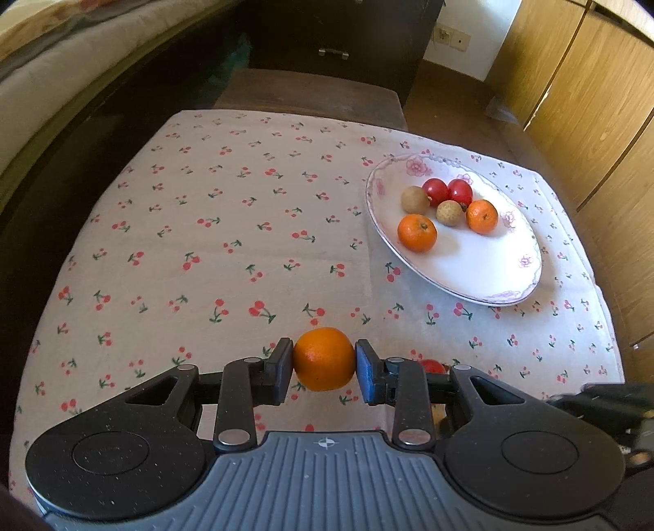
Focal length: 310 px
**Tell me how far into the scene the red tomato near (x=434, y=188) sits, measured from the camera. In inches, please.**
11.1

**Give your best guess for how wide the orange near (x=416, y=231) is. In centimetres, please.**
3.5

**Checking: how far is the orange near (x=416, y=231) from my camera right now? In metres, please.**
0.242

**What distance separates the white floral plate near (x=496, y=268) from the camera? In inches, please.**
10.4

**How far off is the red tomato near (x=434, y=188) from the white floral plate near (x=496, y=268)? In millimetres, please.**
99

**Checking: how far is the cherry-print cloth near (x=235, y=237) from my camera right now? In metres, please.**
0.239

